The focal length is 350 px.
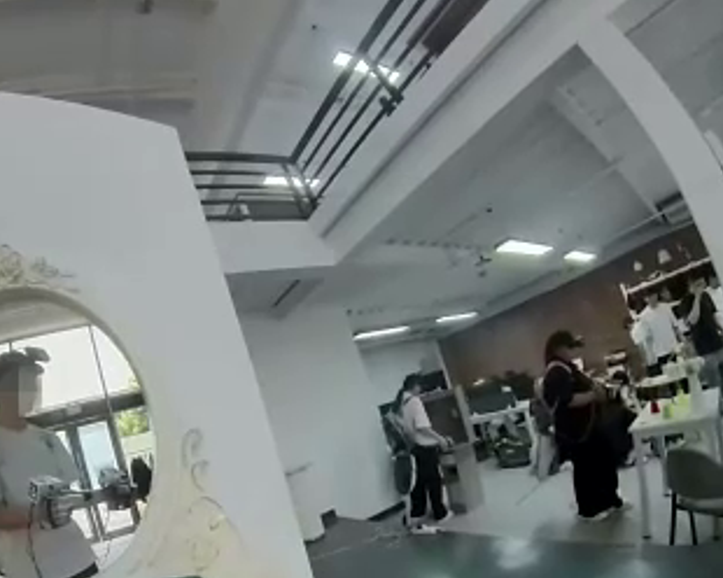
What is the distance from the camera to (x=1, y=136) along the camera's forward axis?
0.570 m

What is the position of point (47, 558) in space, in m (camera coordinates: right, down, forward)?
(-0.479, 0.414, 0.294)

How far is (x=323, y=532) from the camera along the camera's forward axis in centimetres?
278.3

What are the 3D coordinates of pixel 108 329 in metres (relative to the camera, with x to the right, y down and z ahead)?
(-0.444, 0.050, 0.525)

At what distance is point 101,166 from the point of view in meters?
0.698

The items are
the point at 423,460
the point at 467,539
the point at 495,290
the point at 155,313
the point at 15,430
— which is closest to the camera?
the point at 15,430

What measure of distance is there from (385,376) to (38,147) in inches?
179.68

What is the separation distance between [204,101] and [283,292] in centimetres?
262.4

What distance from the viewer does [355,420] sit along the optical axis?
3.812 meters

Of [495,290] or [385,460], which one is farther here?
[495,290]

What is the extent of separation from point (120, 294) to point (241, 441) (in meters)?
0.377

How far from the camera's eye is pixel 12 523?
0.287 m

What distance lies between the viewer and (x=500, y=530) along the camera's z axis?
2.502 metres

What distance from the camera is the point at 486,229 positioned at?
397.3 centimetres

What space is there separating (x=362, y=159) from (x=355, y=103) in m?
0.825

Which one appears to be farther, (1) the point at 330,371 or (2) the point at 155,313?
(1) the point at 330,371

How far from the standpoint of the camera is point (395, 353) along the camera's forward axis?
5.085 metres

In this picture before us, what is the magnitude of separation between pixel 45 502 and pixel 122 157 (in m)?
0.807

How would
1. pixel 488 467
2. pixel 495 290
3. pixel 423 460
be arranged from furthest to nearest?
pixel 495 290, pixel 488 467, pixel 423 460

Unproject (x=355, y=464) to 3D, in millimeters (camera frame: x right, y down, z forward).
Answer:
(28, 1850, 3563)

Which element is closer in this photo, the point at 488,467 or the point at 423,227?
the point at 423,227

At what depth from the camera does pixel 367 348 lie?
4796 millimetres

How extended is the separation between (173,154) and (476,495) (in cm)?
371.2
